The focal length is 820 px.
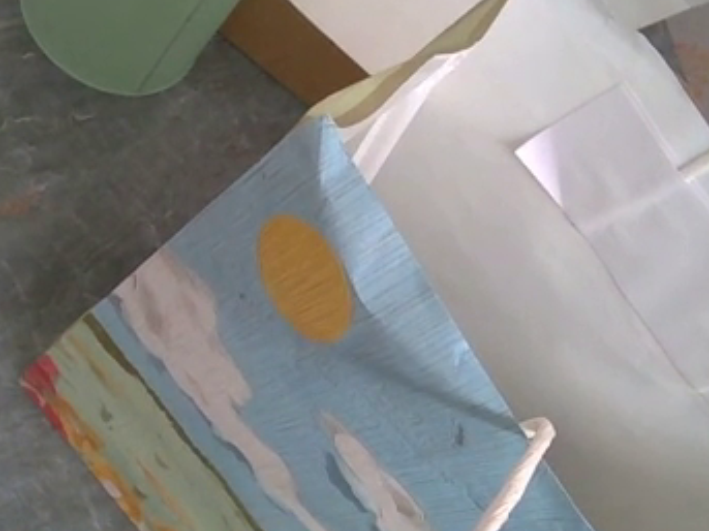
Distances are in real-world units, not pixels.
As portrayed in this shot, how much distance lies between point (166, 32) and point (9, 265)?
0.139 metres

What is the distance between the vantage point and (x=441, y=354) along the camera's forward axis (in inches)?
6.47

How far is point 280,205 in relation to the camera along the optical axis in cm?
17.4

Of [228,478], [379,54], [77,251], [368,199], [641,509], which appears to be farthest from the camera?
[379,54]

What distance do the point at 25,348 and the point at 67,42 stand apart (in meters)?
0.160

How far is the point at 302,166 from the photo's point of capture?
0.165 meters

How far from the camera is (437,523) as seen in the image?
196 mm

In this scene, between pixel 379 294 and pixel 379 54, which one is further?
pixel 379 54

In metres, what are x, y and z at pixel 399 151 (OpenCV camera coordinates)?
(0.015, -0.039, 0.290)

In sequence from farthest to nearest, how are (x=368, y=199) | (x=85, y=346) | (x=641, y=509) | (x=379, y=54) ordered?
(x=379, y=54) → (x=641, y=509) → (x=85, y=346) → (x=368, y=199)

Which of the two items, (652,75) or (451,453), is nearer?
(451,453)

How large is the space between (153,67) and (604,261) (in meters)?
0.262

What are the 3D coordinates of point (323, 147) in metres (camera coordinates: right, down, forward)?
(-0.006, -0.023, 0.160)

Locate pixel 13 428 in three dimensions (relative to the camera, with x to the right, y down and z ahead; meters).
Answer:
(-0.157, 0.075, 0.357)

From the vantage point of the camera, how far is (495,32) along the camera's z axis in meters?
0.240

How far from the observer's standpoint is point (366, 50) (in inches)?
19.00

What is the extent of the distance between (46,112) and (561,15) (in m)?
0.284

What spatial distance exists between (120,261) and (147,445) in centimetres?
13.4

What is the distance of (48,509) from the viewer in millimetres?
355

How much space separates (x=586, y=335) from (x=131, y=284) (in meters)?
0.157

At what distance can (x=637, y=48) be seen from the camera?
233 mm

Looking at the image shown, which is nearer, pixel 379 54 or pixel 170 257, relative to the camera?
pixel 170 257

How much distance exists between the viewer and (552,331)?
0.300 metres
